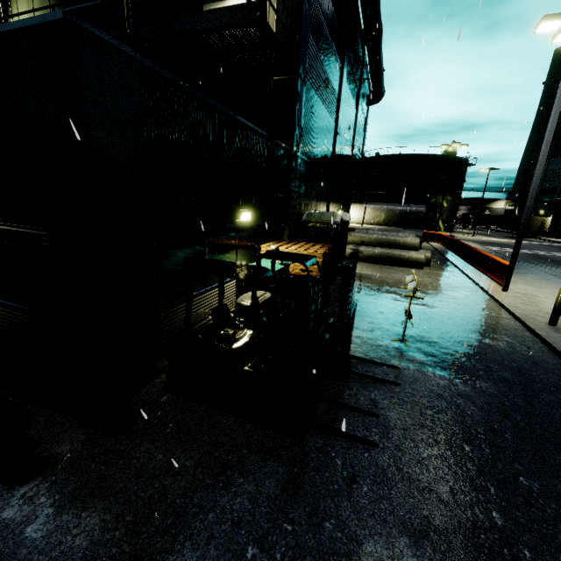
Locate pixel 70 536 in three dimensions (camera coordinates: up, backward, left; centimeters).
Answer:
(-250, -274, 205)

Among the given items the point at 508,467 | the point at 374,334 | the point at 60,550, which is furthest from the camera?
the point at 374,334

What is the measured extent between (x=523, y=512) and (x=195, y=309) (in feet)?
20.1

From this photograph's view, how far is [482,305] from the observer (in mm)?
10578

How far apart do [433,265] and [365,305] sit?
10.9m

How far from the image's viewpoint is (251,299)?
5.85 metres

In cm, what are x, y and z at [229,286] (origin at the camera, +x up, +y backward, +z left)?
(-16, -784, 143)

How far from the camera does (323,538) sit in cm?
285

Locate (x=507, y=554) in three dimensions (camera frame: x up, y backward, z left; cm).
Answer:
(-275, -282, -228)

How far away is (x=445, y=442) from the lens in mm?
4152

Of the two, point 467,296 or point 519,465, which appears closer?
point 519,465

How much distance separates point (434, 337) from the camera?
7.64 metres

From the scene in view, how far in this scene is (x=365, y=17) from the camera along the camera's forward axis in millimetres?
15562

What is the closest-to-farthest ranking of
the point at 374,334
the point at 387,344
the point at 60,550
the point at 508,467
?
the point at 60,550, the point at 508,467, the point at 387,344, the point at 374,334

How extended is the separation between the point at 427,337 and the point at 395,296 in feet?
11.6

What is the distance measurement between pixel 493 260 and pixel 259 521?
16.4 m

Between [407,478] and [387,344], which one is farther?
[387,344]

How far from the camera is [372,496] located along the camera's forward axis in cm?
330

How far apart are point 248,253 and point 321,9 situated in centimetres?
1095

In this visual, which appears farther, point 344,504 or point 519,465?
point 519,465

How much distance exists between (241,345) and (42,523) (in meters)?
2.81

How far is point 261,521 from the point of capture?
297 centimetres

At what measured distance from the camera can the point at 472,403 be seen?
198 inches
